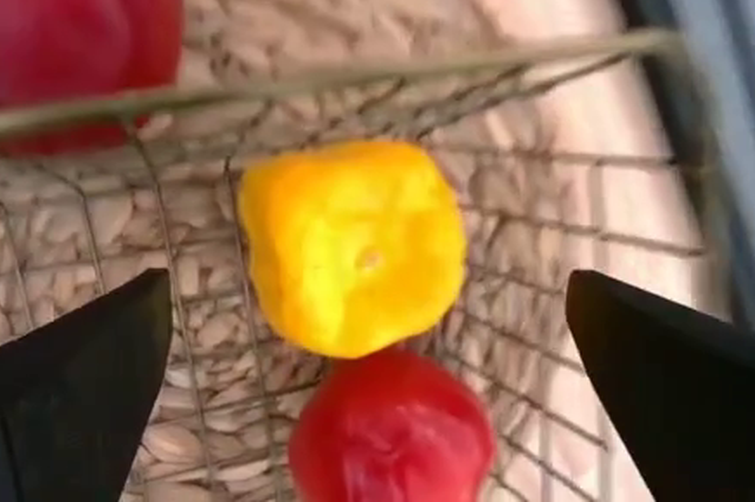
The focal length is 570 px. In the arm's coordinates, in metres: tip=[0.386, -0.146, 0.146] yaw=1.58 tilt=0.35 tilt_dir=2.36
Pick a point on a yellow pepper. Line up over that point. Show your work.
Yellow pepper: at (348, 205)
Spot straight below the gripper: (307, 229)
Gap right in the image ≈ 0.013 m
Gap up in the image ≈ 0.008 m
Image right, in the arm's axes = (cos(yaw), sin(yaw)) = (cos(1.58), sin(1.58)) = (-0.009, 1.000)
Image up, in the arm's axes = (-sin(yaw), cos(yaw)) = (-1.000, -0.009)
Move = gap right × image right + gap up × image up = 0.013 × (-0.009, 1.000) + 0.008 × (-1.000, -0.009) = (-0.008, 0.013) m
Goal = tip + move = (0.386, -0.146) + (-0.008, 0.013) = (0.378, -0.133) m
Distance to move = √((-0.008)² + 0.013²) = 0.015 m
Lined up before the move (within 0.02 m)? 0.015 < 0.02, so yes
